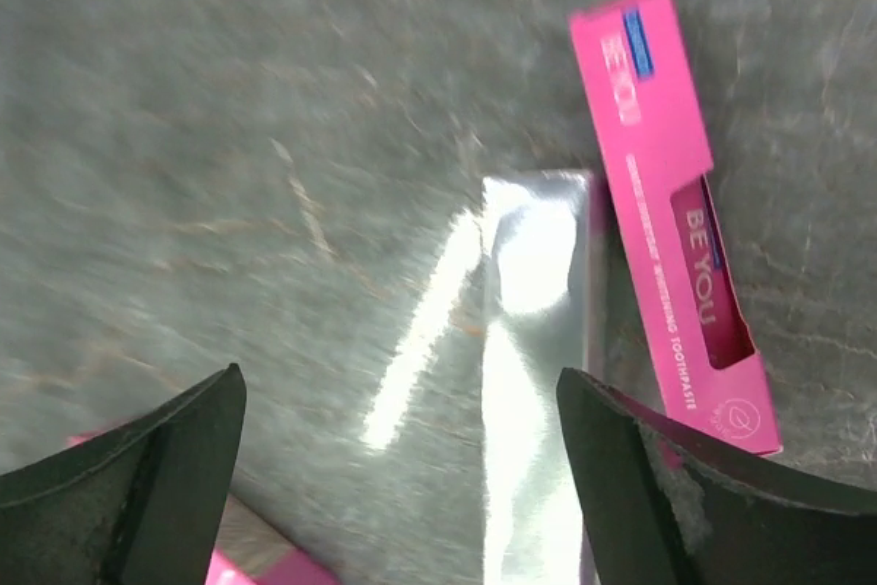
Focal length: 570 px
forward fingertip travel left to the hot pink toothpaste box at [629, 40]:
0.106 m
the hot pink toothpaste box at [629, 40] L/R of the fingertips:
right
